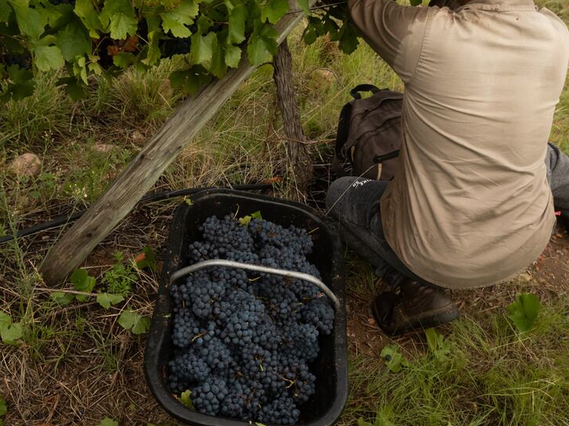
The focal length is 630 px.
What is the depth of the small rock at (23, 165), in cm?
281.1
